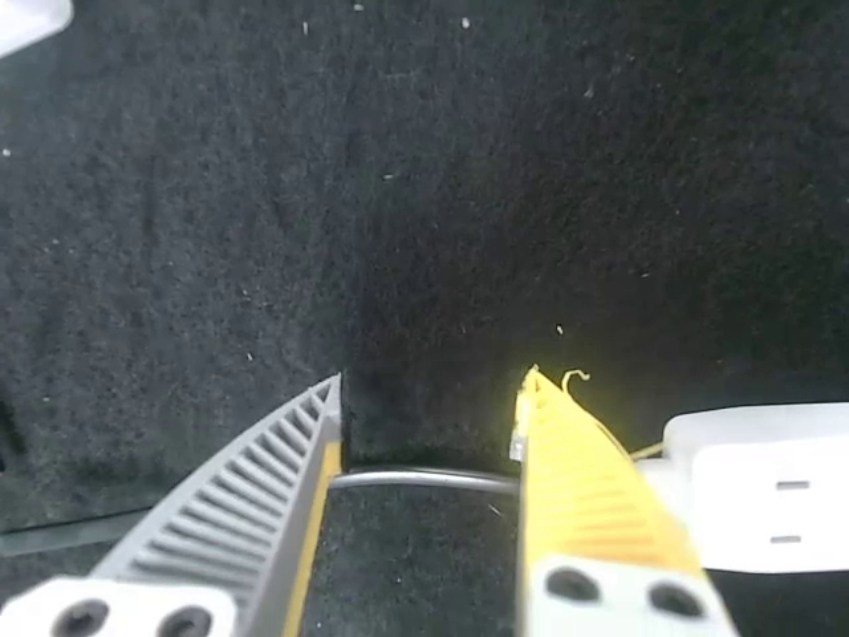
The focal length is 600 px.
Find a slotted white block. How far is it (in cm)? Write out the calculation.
Location: (756, 485)
Edge pixels: (744, 406), (744, 572)
Size in pixels = 572 − 406 = 166 px
Actual size ≈ 3.2 cm
Depth = focal length × actual size / size in pixels = 600 × 3.2 / 166 = 11.6 cm
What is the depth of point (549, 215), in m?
0.124
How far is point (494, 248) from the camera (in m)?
0.126
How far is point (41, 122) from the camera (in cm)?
12.1
